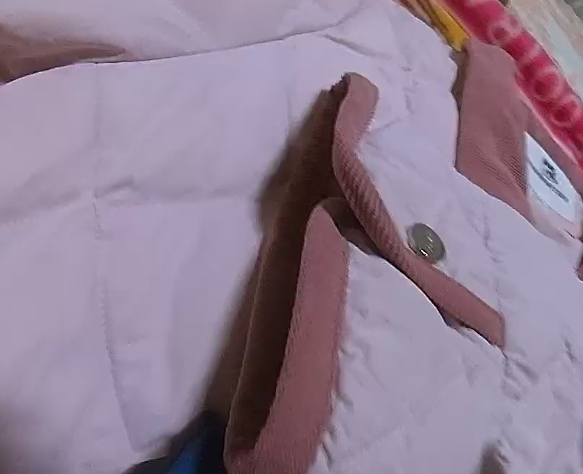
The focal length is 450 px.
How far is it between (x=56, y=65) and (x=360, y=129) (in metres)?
0.099

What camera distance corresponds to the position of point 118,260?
107 millimetres

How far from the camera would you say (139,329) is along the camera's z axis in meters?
0.105

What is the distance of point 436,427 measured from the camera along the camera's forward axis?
0.106m

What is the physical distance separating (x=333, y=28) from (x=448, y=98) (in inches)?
3.29

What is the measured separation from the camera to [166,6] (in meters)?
0.136

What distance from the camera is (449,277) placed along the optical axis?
0.439 ft

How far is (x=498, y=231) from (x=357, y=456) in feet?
0.390

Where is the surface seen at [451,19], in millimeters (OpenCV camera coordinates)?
(132, -205, 355)

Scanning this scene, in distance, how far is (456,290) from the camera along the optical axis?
0.131m

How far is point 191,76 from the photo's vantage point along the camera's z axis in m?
0.137

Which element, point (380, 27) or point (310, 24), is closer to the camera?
point (310, 24)

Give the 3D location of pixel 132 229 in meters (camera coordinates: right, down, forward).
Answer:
(-0.042, -0.003, 0.112)

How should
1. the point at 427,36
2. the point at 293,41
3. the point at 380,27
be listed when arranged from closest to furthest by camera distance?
the point at 293,41
the point at 380,27
the point at 427,36

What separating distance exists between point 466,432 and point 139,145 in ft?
0.406

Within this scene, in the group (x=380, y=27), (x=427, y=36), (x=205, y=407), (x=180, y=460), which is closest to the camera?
(x=180, y=460)

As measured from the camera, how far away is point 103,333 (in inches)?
3.91

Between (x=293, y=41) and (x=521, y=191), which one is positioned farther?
(x=521, y=191)

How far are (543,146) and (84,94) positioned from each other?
33.6cm

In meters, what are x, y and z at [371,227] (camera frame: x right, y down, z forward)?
(0.022, -0.003, 0.122)

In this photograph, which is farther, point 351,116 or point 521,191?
point 521,191

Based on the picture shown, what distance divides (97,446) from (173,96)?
0.323 ft

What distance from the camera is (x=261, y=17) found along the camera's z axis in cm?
16.7
